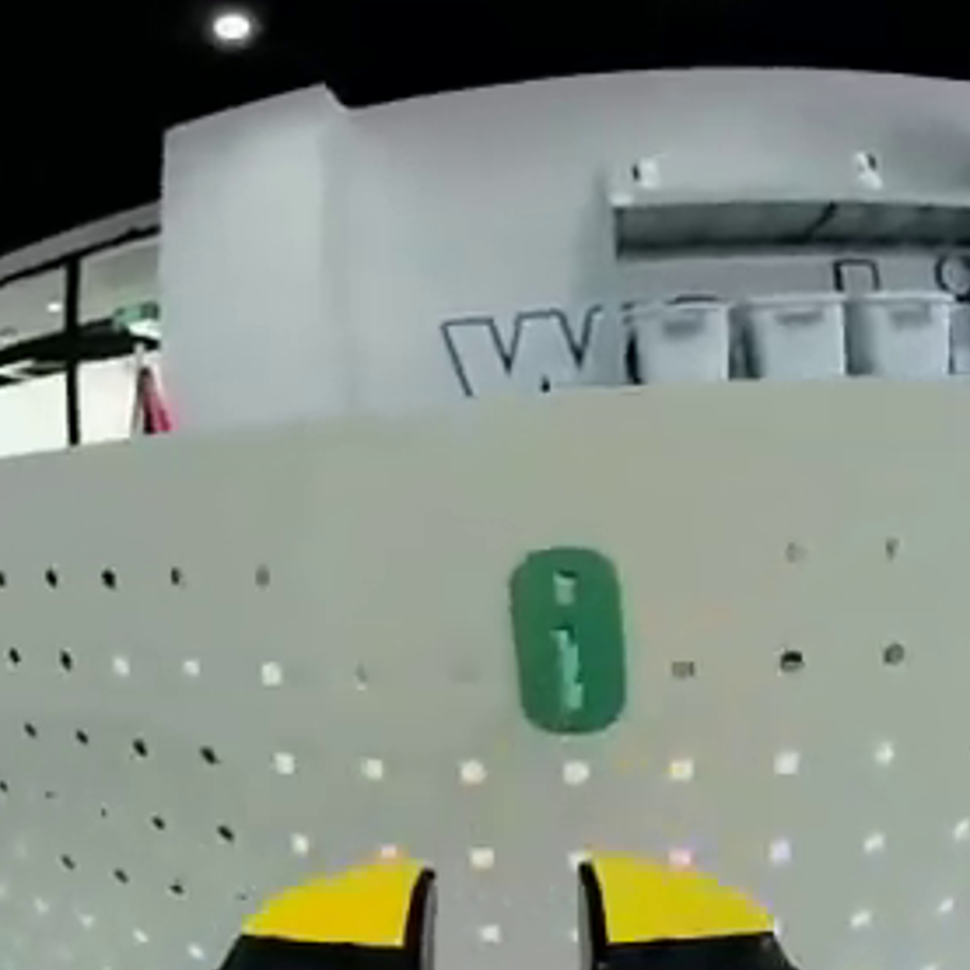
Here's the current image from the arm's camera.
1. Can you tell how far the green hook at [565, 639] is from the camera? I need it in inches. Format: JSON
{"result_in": 6.7}
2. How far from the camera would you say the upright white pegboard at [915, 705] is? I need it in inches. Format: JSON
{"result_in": 6.2}
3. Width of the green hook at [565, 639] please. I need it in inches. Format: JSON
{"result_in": 1.0}
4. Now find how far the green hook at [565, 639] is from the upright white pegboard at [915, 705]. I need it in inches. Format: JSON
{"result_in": 3.5}
